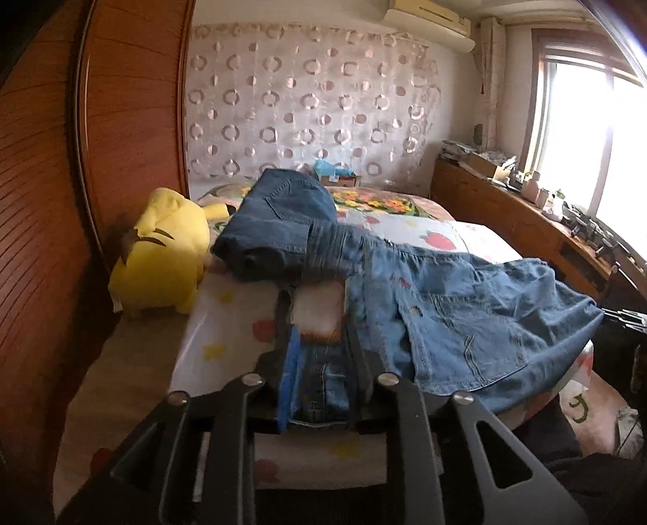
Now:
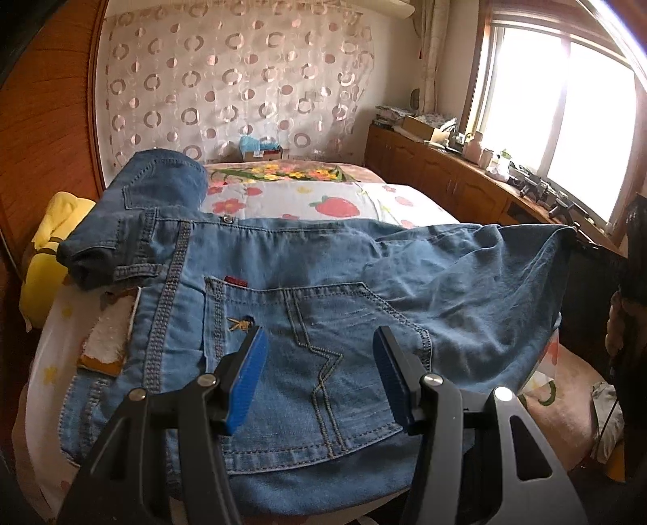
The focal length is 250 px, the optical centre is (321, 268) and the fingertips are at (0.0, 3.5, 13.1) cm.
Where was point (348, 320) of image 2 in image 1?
[472, 317]
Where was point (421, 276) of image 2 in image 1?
[507, 295]
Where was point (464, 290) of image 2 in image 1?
[533, 303]
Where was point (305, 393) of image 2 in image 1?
[461, 352]
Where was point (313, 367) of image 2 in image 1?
[460, 339]
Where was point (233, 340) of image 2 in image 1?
[415, 319]
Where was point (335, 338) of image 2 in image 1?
[468, 325]
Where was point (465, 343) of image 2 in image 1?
[536, 336]
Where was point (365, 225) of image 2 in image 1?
[468, 258]
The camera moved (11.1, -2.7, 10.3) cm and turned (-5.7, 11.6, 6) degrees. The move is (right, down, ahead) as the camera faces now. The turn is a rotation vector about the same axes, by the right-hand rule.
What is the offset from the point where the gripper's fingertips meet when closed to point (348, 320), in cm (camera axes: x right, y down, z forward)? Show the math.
Same point in image 1: (472, 317)
Lens distortion: too large to triangulate
Depth by eye ≈ 19.2 cm
Right of the camera = (x - centre x) · depth / focal length = (348 - 321) · 19.2 / 250 = 2.1 cm
Down from the camera = (y - centre y) · depth / focal length = (320 - 268) · 19.2 / 250 = 4.0 cm
Offset = (right, down, depth) - fingertips = (2.1, 4.0, 19.2) - (0.0, 3.5, 13.1) = (2.1, 0.5, 6.1) cm
If I closed now, would that point be between the fingertips? no
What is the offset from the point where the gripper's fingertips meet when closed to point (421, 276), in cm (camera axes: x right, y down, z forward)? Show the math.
Same point in image 1: (507, 295)
Lens distortion: significant, but it mostly cancels in the depth
With the camera's turn undone = (507, 295) rotated by (5.7, -11.6, -6) degrees = (438, 254)
Shift in y = 254 - 276 = -22 px
Pixels from centre = 254 - 268 = -14 px
Depth = (focal length · move down - pixels from centre · move ahead) / shift = (250 · (-2.7) - (-14) · 10.3) / (-22) = (-675 - (-144.2)) / (-22) = -530.8 / (-22) = 24.1 cm
Right of the camera ≈ 10.3 cm
Down from the camera ≈ 0.9 cm
Offset = (right, down, depth) - fingertips = (10.3, 0.9, 24.1) - (0.0, 3.5, 13.1) = (10.3, -2.6, 11.0) cm
If I closed now, would that point be between the fingertips? no
